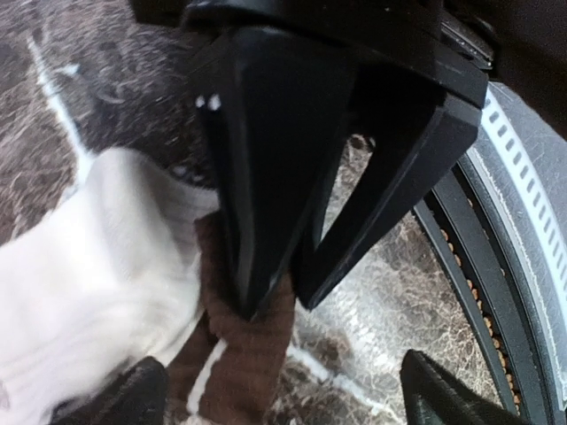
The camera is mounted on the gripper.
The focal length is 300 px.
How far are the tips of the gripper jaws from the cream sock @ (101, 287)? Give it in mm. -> 71 mm
